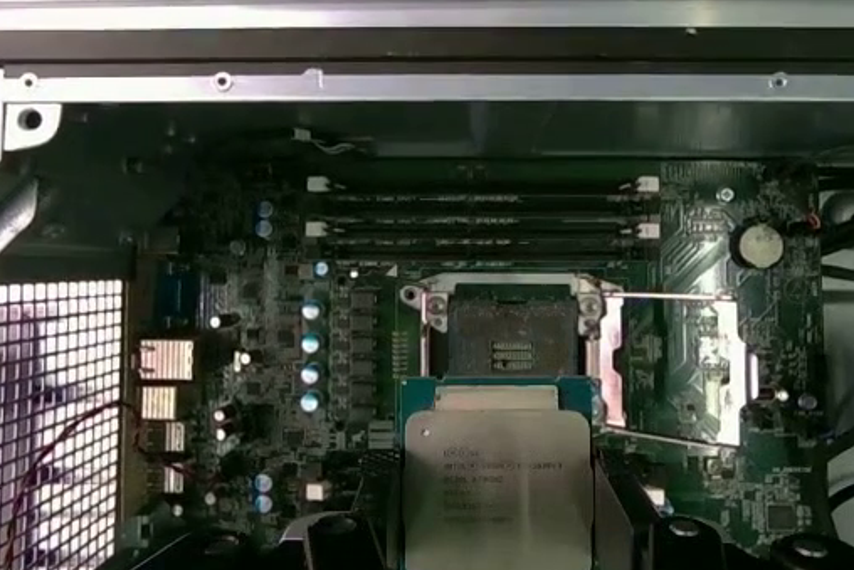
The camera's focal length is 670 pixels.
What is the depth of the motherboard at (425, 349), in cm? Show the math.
Actual size ≈ 30.0 cm
Endpoints: (140, 345), (821, 355)
Size in pixels = sqrt((821 - 140)^2 + (355 - 345)^2) = 681 px
Distance from the camera = focal length * actual size / size in pixels = 670 * 30.0 / 681 = 29.5 cm
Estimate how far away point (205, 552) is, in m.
0.102
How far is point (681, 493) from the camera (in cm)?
30.1
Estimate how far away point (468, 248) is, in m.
0.310
